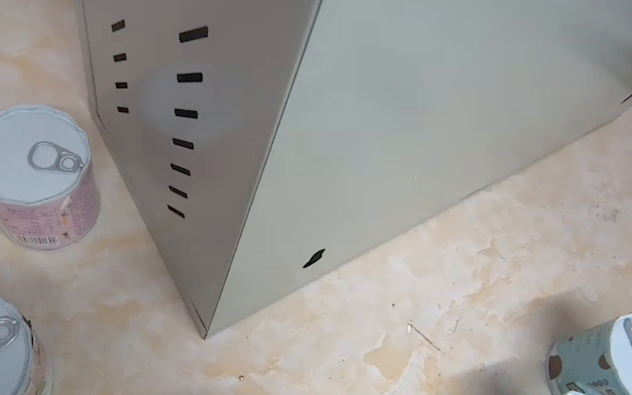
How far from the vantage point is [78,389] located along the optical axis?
10.98 inches

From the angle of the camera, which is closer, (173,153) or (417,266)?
(173,153)

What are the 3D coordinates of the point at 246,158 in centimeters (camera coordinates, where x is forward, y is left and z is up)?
(17.1, 2.6, 1.2)

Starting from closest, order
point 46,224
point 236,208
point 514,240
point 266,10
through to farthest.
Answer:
point 266,10, point 236,208, point 46,224, point 514,240

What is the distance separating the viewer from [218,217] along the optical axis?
21.4cm

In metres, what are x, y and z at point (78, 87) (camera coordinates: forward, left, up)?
(0.396, 0.207, 0.088)

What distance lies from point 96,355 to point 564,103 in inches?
14.41

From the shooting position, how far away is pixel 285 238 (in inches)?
9.43

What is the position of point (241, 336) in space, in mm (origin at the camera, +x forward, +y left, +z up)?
(333, 56, -97)

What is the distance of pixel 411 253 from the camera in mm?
418

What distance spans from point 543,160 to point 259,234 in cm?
40.8

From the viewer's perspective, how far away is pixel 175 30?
188mm

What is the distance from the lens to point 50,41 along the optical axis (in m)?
0.41

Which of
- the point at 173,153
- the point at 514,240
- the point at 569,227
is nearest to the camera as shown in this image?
the point at 173,153

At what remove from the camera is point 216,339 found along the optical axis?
326mm

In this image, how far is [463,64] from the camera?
0.650 feet

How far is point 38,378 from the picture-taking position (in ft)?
0.80

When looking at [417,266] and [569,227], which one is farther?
[569,227]

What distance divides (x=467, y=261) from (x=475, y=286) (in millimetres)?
22

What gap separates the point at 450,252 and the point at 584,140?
0.24 metres

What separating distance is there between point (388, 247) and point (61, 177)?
0.866ft

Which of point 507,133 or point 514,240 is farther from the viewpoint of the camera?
point 514,240

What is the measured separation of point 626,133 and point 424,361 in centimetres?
38.7
